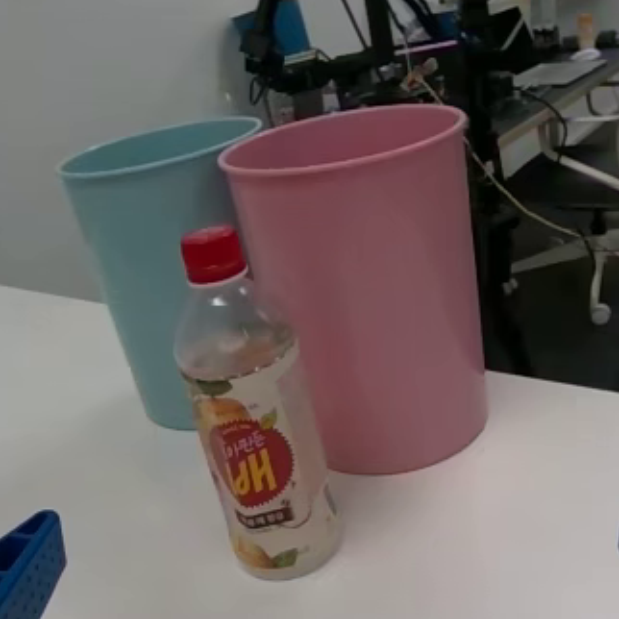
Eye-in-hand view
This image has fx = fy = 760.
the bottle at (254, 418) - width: 6.2 centimetres
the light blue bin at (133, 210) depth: 53.5 centimetres
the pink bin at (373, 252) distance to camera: 45.0 centimetres
